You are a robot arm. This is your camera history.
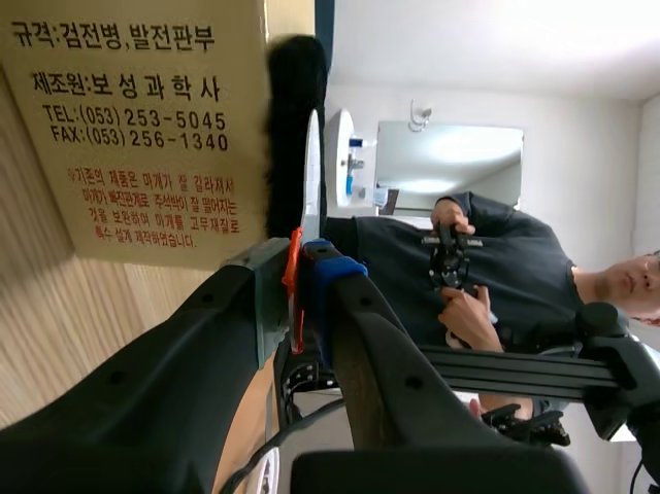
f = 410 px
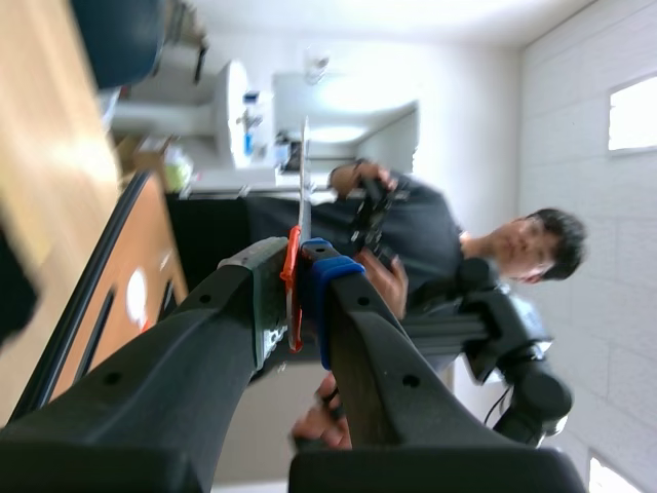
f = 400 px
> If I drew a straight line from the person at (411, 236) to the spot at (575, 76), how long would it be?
1.8 metres
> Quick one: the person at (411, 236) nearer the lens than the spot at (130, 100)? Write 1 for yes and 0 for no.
1
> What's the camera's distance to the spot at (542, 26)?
2.3 metres
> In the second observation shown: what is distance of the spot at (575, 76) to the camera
2.2 metres
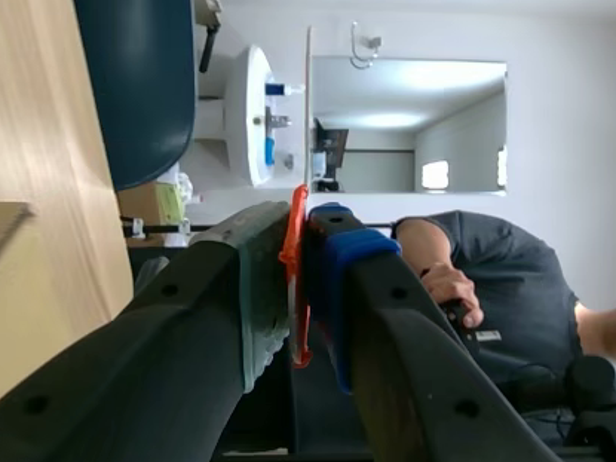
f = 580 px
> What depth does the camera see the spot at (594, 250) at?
2.7 metres
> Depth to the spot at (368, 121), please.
3.1 metres
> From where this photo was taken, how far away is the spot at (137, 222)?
2.0 metres
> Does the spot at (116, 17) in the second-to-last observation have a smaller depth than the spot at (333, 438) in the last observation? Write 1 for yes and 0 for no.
1
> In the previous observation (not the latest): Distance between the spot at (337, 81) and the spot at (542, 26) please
1.2 metres
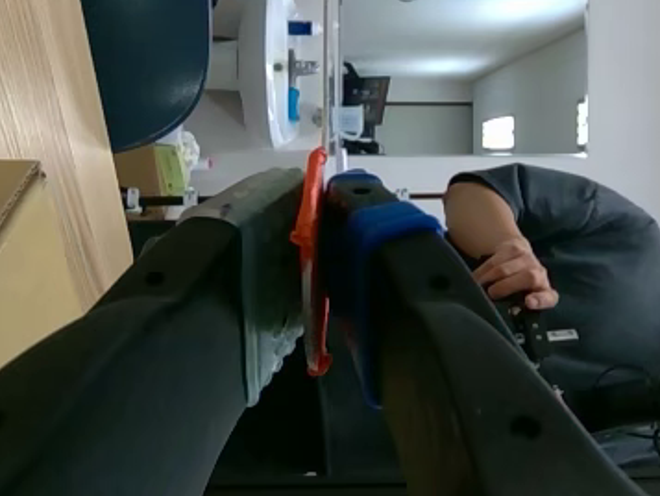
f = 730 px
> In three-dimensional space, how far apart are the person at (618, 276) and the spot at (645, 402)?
0.2 metres
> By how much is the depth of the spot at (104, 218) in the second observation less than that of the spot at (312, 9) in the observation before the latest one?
2.1 metres
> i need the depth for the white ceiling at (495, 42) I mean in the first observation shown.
2.0 metres
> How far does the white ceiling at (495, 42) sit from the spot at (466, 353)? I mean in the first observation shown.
1.8 metres
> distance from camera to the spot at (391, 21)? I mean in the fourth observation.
2.8 metres
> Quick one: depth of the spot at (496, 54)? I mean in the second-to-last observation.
2.6 metres
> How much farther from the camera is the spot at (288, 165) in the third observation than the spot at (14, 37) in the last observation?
2.3 metres
